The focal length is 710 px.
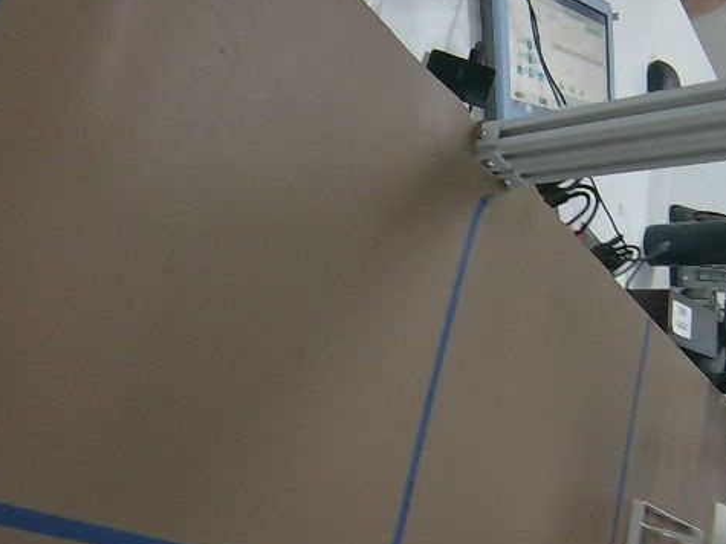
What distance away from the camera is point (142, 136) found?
0.404 m

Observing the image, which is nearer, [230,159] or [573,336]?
[230,159]

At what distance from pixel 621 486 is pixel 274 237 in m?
0.597

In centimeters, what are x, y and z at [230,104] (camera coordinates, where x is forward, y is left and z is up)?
(44.7, 8.2, 10.3)

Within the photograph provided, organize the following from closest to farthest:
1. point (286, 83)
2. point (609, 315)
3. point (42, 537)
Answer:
1. point (42, 537)
2. point (286, 83)
3. point (609, 315)

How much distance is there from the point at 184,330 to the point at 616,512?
0.636m

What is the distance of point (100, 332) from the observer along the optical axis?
38.1cm

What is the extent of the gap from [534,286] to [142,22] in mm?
449

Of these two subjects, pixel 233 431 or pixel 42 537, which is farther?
pixel 233 431

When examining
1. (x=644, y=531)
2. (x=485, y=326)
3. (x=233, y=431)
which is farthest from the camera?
(x=644, y=531)

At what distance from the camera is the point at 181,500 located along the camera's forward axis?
0.412 m

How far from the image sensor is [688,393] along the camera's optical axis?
1.018 meters

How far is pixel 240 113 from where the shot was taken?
452 mm

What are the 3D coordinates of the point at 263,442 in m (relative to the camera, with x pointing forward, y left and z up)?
(0.457, 0.064, -0.110)

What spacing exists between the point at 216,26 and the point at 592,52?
690 millimetres

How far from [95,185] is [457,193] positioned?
0.324 meters

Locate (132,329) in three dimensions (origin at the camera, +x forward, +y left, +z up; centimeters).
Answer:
(39.5, 12.7, -3.2)

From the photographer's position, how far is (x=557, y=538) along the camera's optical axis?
2.390 feet

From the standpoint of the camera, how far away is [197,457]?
0.421 metres

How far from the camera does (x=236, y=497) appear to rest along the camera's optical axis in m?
0.440

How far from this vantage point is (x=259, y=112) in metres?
0.463

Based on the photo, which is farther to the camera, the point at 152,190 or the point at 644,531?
the point at 644,531

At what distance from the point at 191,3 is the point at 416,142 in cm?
21.5
